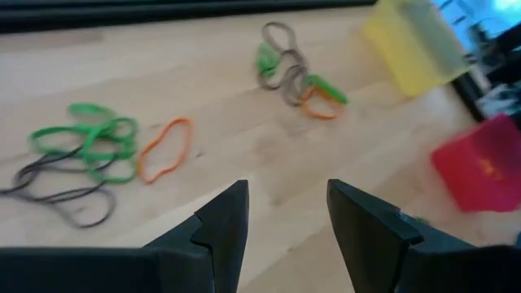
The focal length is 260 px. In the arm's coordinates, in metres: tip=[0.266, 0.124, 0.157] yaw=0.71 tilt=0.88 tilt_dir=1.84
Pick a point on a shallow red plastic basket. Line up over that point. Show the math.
Shallow red plastic basket: pixel (476, 161)
Where the gripper would land: (193, 235)
Gap right in the image ≈ 0.389 m
Gap up in the image ≈ 0.115 m
Image right, in the arm's axes = (cos(yaw), sin(yaw)) = (cos(0.71), sin(0.71)) = (0.758, 0.652)
Image up, in the arm's axes = (-sin(yaw), cos(yaw)) = (-0.652, 0.758)
Move = gap right * image right + gap up * image up = 0.389 * (0.758, 0.652) + 0.115 * (-0.652, 0.758) = (0.220, 0.341) m
New position = tip + move = (0.266, 0.124) + (0.220, 0.341) = (0.486, 0.465) m
Length of the move = sqrt(0.220^2 + 0.341^2) = 0.406 m
Already lined up (within 0.02 m)? 0.406 >= 0.02, so no
